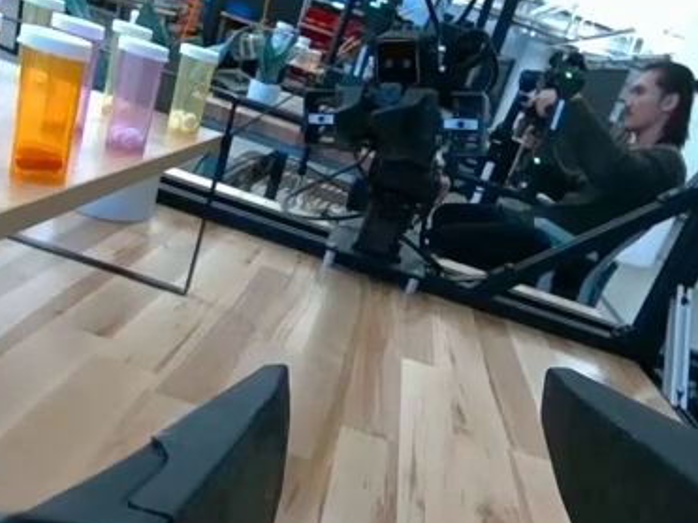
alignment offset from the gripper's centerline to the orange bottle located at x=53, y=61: 13.9 centimetres left, 5.9 centimetres up
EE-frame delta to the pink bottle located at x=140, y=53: 14.9 centimetres left, 6.5 centimetres up, 28.8 centimetres forward
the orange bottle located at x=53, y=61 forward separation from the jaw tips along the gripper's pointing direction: 16.3 centimetres
